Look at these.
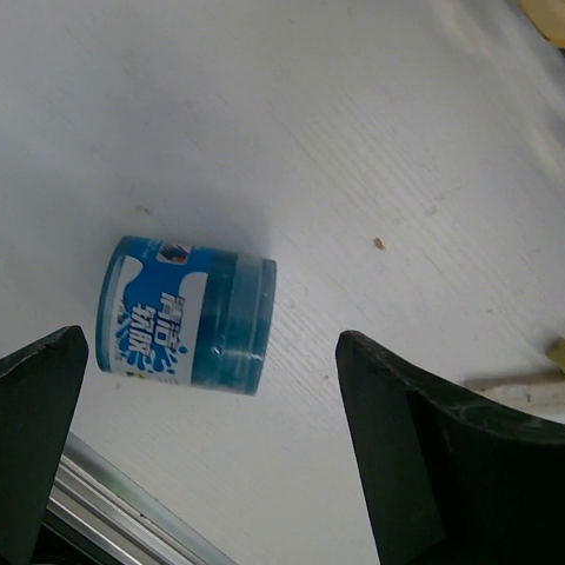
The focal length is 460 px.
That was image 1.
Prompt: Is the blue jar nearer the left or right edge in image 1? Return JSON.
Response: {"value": "left"}

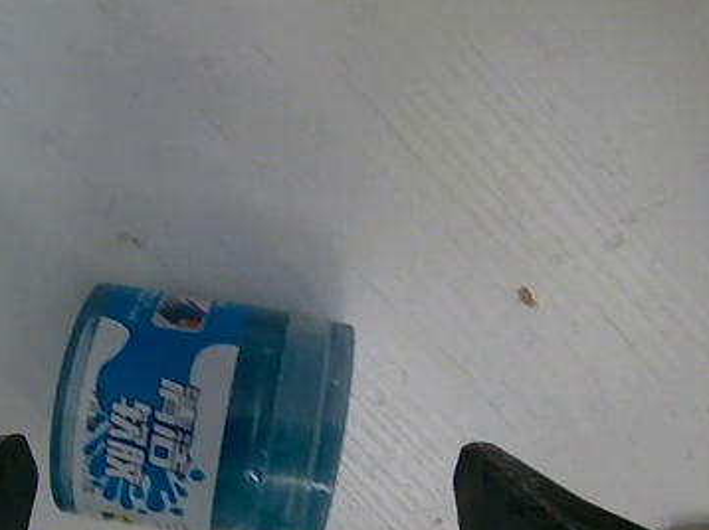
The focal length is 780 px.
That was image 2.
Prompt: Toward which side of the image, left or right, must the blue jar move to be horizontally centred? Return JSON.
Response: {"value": "right"}

